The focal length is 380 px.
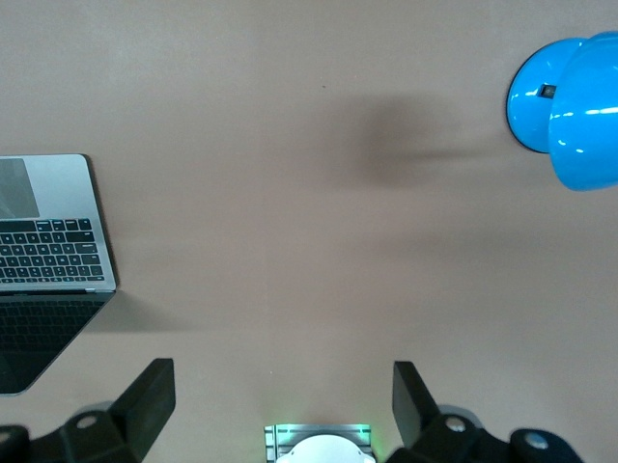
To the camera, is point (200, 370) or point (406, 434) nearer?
point (406, 434)

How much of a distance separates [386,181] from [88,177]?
1.371ft

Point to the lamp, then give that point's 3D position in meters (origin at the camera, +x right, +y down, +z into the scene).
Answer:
[569,106], at (0.183, -0.090, 0.262)

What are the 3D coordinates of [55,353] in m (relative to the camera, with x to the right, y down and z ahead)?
(-0.309, 0.146, 0.447)

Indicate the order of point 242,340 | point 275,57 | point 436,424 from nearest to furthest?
point 436,424
point 275,57
point 242,340

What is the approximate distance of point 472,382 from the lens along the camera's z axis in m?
0.652

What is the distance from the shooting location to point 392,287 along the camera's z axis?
587 millimetres

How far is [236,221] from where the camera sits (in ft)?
1.799

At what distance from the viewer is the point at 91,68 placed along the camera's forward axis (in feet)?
1.563

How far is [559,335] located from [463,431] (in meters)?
0.651

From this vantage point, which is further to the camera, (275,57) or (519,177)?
(519,177)

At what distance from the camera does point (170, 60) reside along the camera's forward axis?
1.554ft

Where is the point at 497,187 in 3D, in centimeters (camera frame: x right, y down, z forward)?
(26.7, -6.5, 53.3)

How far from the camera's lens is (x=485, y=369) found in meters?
0.643

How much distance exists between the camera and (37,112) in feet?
1.622

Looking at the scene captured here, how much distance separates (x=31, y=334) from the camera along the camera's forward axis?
484mm

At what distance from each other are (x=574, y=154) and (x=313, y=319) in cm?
43.3

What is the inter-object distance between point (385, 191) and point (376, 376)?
329mm
